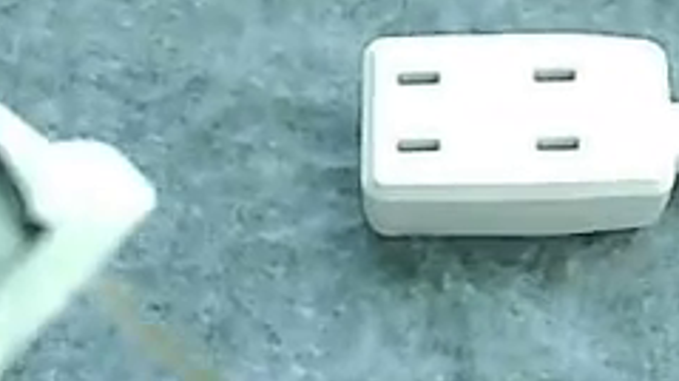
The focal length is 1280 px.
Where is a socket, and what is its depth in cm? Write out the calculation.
Position in the image: (515, 137)
Endpoints: (535, 35), (538, 234)
Apparent size = sqrt((538 - 535)^2 + (234 - 35)^2) = 199 px
True size: about 3.3 cm
Distance = focal length * true size / apparent size = 1280 * 3.3 / 199 = 21.2 cm
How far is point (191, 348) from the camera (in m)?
0.217
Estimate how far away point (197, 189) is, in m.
0.230
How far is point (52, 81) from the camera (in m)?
0.245
